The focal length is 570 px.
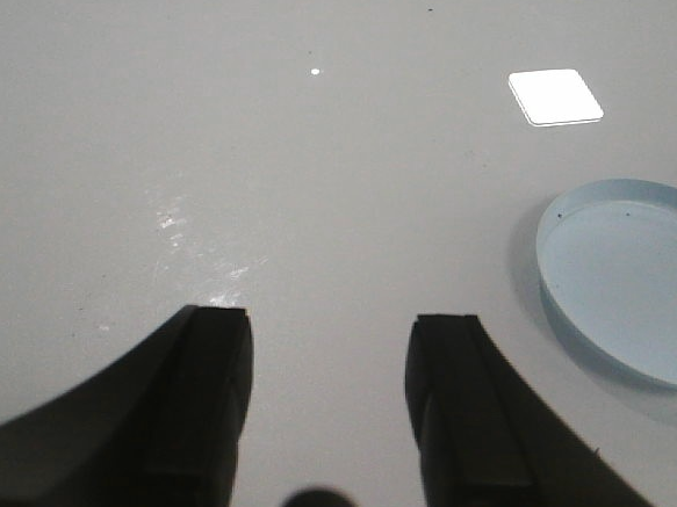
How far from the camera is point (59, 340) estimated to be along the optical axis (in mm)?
396

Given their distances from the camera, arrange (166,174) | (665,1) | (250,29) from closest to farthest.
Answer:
1. (166,174)
2. (250,29)
3. (665,1)

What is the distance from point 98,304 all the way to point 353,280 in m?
0.186

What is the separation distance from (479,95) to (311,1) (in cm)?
24.0

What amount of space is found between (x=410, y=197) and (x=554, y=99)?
0.208m

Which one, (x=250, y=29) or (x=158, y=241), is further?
(x=250, y=29)

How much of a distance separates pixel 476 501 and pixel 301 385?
1.042 ft

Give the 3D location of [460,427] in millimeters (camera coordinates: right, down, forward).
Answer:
(17, 25, 84)

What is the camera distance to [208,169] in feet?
1.623

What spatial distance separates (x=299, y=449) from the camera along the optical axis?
360 mm

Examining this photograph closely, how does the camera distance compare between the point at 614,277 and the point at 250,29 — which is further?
the point at 250,29

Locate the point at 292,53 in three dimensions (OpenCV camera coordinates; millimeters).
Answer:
(-50, -214, 599)

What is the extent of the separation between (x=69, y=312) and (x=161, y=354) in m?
0.354

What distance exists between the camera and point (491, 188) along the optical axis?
495mm

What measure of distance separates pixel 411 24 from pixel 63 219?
0.424 m

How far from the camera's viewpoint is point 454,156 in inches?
20.33

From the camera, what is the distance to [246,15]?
2.091ft

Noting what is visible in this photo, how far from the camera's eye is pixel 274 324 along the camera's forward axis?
409mm

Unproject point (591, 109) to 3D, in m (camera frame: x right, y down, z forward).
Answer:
(0.251, -0.143, 0.562)

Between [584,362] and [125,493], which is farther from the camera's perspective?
[584,362]

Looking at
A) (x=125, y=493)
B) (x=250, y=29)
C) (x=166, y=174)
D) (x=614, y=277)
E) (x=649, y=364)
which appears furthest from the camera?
(x=250, y=29)

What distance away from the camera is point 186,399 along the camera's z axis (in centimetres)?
8.9

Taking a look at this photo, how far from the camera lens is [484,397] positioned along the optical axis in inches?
3.55
